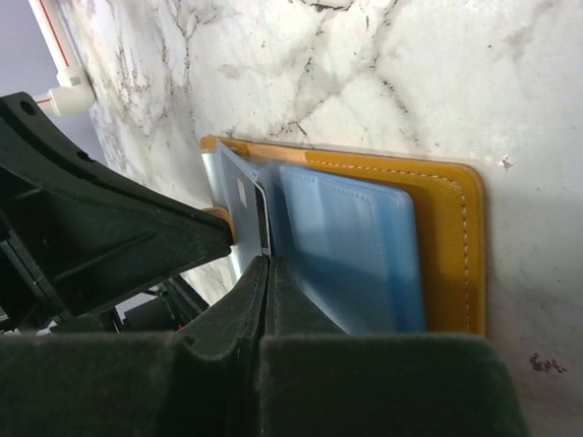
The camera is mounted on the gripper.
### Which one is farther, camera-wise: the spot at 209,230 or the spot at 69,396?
The spot at 209,230 is the farther one.

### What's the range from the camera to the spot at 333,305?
13.2 cm.

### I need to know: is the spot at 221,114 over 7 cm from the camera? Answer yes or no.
yes

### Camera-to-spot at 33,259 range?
16.8 cm, roughly.

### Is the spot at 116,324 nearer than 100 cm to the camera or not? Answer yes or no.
yes

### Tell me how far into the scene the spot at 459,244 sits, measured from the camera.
Maybe 8.8 cm.

